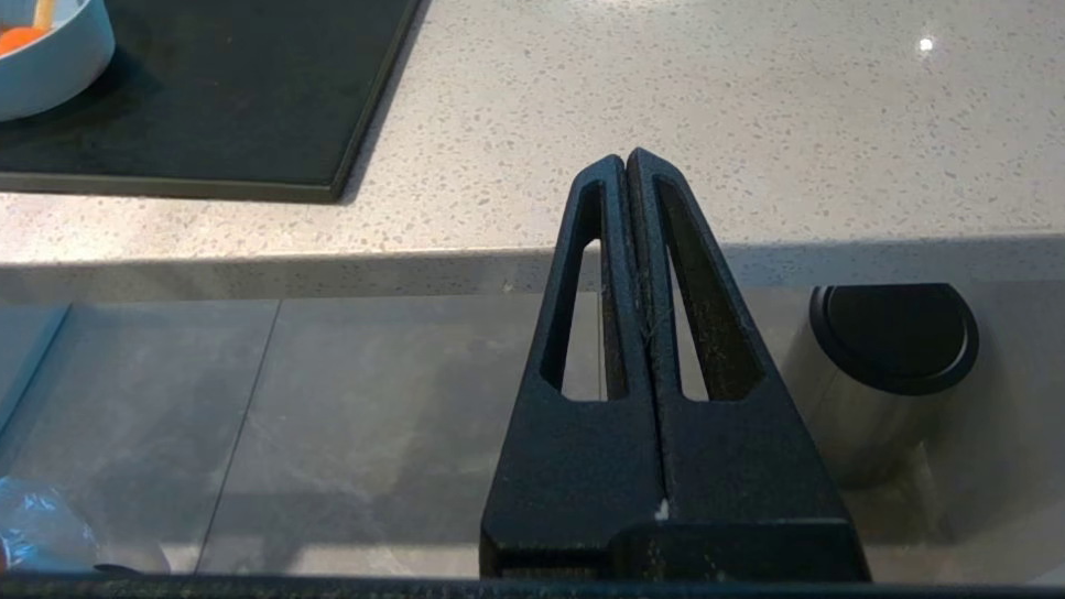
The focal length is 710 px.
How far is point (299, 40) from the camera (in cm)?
41.9
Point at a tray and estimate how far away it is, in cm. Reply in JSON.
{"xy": [261, 17], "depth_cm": 43.8}
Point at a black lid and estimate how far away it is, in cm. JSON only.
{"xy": [892, 330], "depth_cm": 80.3}
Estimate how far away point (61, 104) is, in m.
0.386
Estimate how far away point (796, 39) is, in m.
0.400
